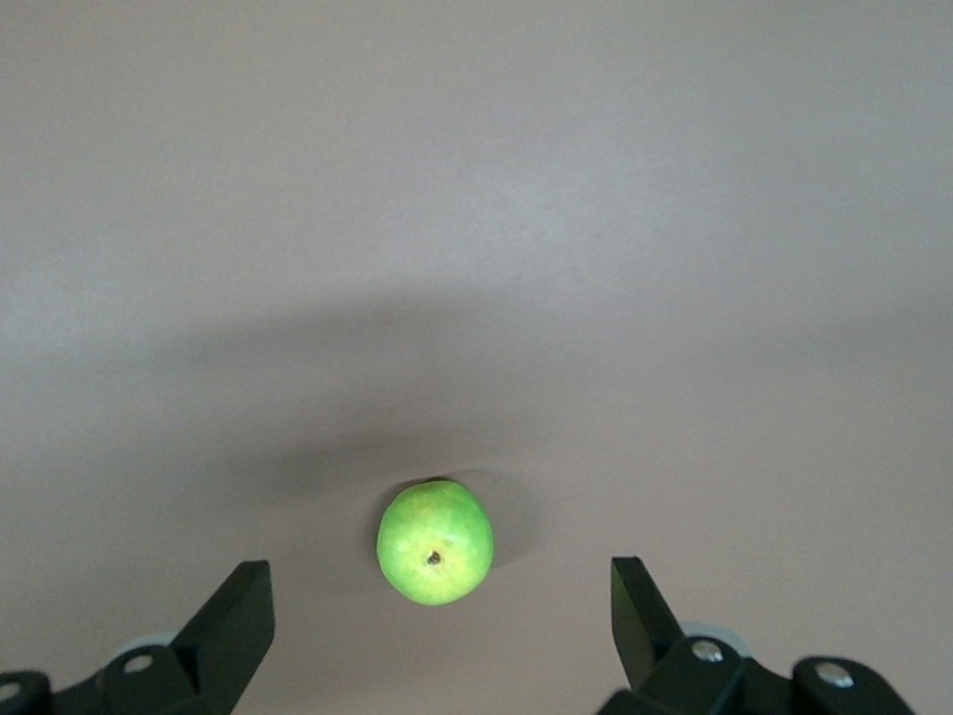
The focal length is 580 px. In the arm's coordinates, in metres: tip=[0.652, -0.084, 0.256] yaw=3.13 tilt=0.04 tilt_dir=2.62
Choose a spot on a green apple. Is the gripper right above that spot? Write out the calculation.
Green apple: at (435, 536)
Where the gripper would land: (449, 393)
Offset right in the picture ≈ -0.010 m
Offset up in the picture ≈ -0.080 m
Picture right, in the arm's axes = (cos(yaw), sin(yaw)) = (cos(3.13), sin(3.13)) = (-1.000, 0.012)
Picture up, in the arm's axes = (-sin(yaw), cos(yaw)) = (-0.012, -1.000)
Move = offset right * picture right + offset up * picture up = -0.010 * (-1.000, 0.012) + (-0.080) * (-0.012, -1.000) = (0.011, 0.080) m
Target = tip + move = (0.652, -0.084) + (0.011, 0.080) = (0.663, -0.004) m
Length of the move = sqrt(0.011^2 + 0.080^2) = 0.081 m
Lined up (within 0.02 m)? 0.081 >= 0.02, so no
